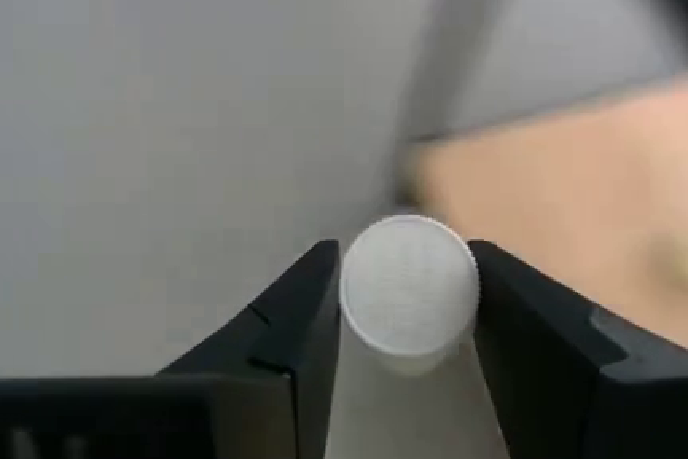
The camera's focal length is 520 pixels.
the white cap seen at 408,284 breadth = 2.6 centimeters
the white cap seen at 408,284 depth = 9.3 centimeters
